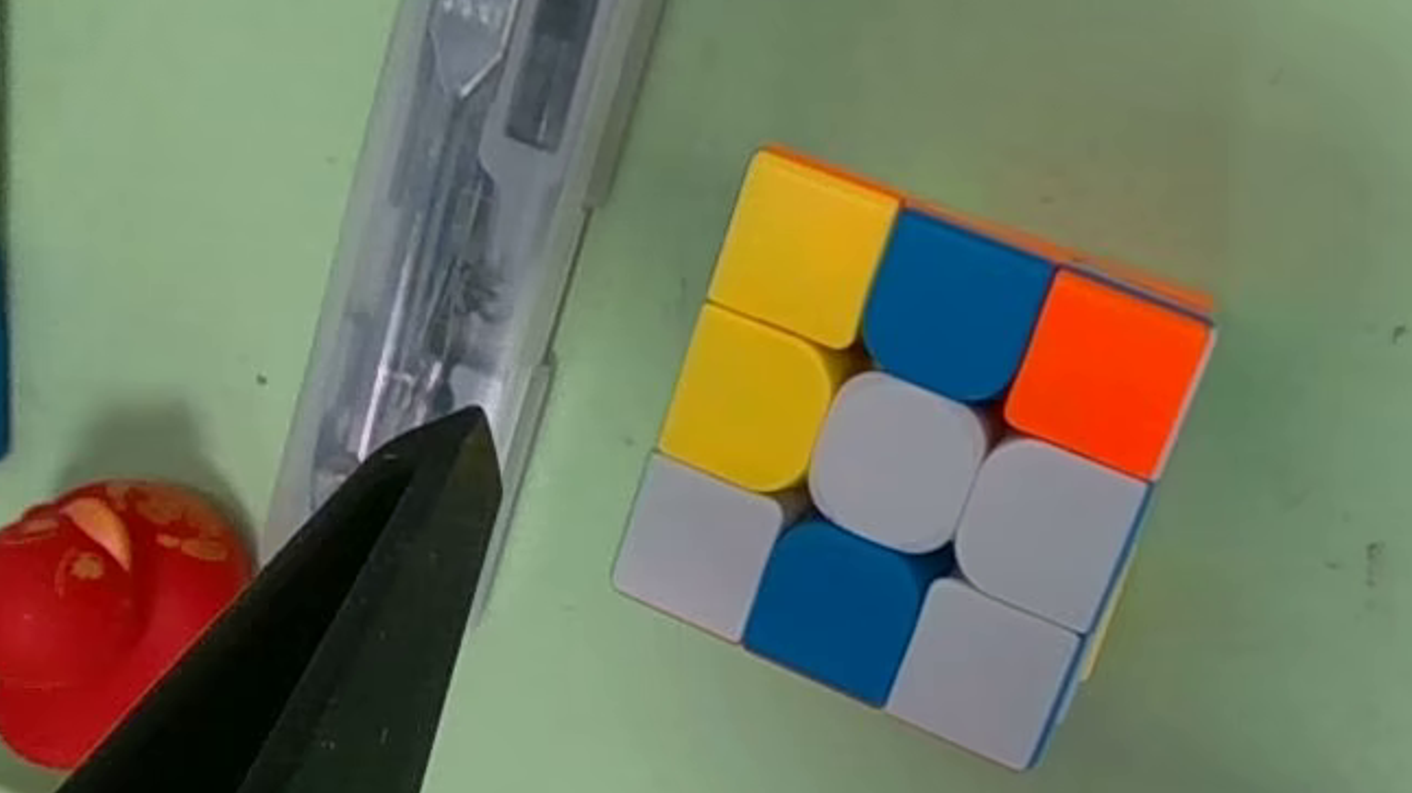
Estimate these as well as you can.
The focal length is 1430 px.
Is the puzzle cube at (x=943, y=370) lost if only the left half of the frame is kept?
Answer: Yes.
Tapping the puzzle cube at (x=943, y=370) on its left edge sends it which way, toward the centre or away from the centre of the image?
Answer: Away from the centre.
